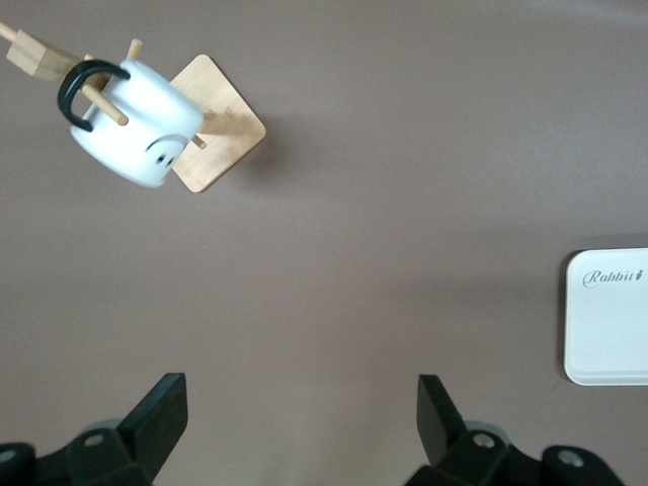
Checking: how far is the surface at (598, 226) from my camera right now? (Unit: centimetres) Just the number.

60.1

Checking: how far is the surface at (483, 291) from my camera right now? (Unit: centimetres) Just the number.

63.0

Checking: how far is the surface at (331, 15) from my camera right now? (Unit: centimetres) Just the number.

59.6

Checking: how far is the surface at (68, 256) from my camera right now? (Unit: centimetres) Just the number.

68.8

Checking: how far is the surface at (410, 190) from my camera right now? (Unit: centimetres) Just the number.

62.0

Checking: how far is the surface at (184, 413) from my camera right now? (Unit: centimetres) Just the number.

14.9

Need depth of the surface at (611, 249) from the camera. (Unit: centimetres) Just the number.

60.3

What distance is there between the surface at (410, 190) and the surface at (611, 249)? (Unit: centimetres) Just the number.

32.3

